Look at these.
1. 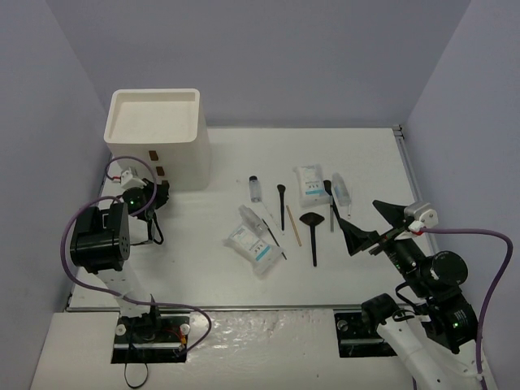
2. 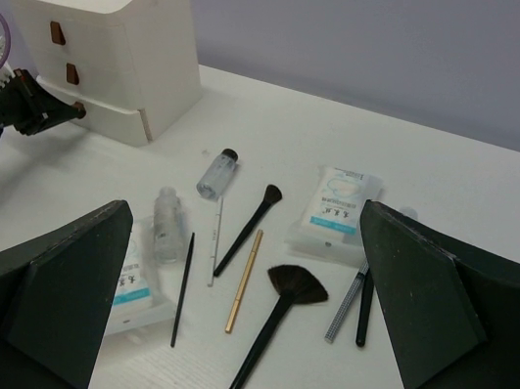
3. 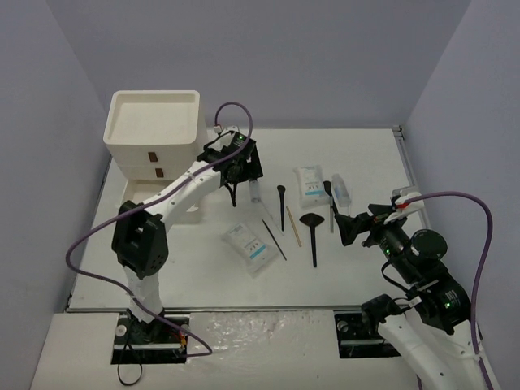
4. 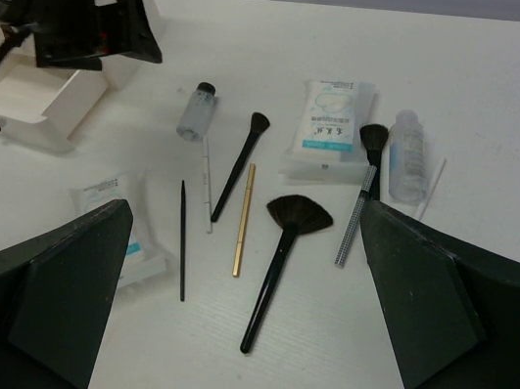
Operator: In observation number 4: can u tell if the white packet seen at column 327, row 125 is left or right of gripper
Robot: right
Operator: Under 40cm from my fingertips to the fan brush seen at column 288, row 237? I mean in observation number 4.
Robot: yes
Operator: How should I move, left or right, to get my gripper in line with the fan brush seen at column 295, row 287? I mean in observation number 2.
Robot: right
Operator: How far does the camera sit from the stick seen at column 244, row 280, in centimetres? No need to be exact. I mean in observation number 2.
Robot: 49cm
